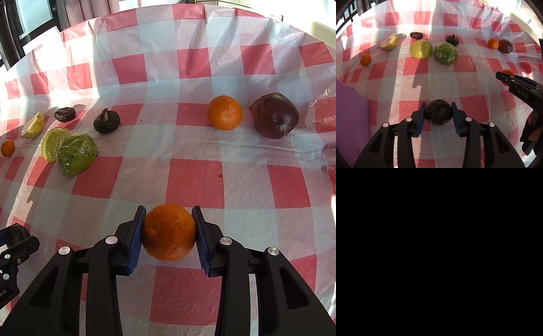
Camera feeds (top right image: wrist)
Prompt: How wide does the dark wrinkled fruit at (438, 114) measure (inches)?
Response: 1.4 in

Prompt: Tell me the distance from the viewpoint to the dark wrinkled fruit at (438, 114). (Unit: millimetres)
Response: 94 mm

